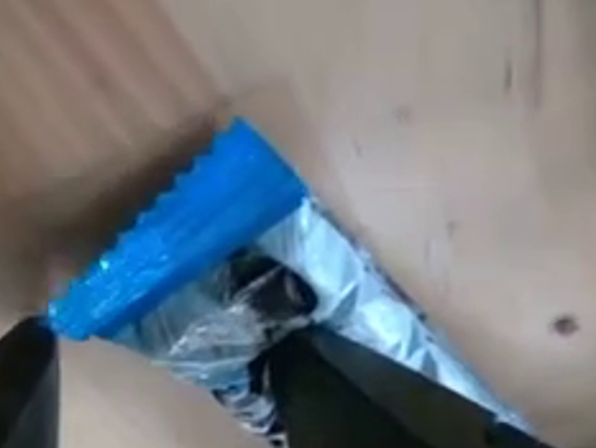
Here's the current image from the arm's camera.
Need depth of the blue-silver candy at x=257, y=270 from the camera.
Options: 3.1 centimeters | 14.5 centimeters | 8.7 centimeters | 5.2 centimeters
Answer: 8.7 centimeters
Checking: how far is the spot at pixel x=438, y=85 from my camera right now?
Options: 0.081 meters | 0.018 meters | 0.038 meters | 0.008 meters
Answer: 0.081 meters
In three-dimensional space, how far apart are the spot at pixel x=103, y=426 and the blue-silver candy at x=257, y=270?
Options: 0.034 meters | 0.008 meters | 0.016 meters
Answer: 0.034 meters
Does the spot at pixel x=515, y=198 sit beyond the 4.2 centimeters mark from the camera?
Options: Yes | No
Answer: Yes
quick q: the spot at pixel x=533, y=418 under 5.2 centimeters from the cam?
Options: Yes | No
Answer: No
